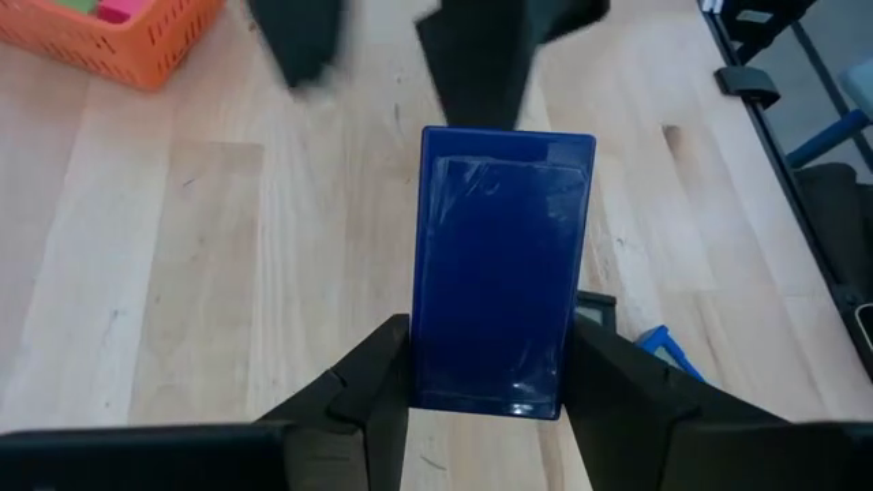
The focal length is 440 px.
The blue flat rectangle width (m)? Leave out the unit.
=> 0.032
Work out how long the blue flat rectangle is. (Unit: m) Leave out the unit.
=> 0.057
